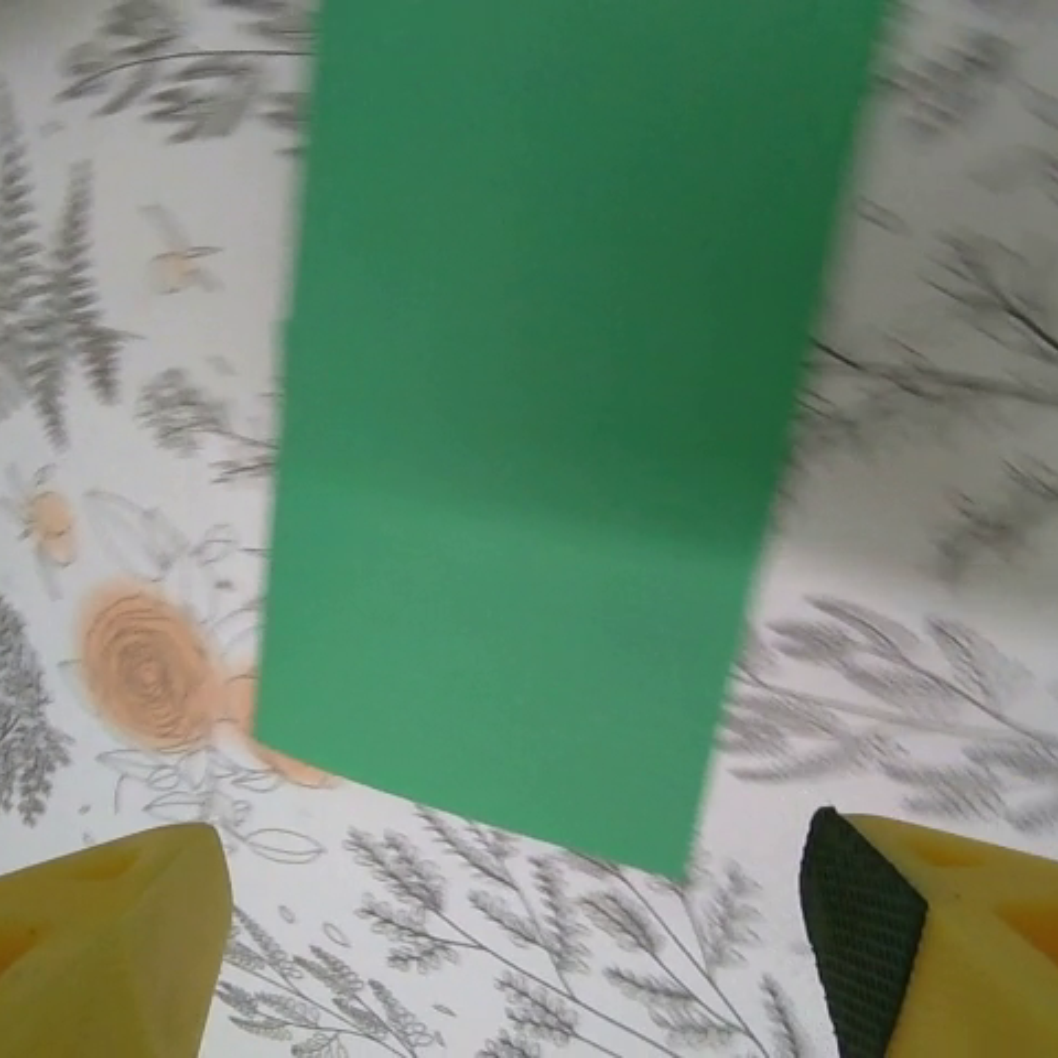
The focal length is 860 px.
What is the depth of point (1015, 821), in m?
0.139
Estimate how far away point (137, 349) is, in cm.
18.1
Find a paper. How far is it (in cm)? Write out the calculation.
Position in the image: (549, 422)
Endpoints: (287, 329), (786, 441)
Apparent size = sqrt((786 - 287)^2 + (441 - 329)^2) = 511 px
Real size: about 9.5 cm
Depth = focal length * real size / apparent size = 860 * 9.5 / 511 = 16.0 cm
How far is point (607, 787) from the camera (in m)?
0.164
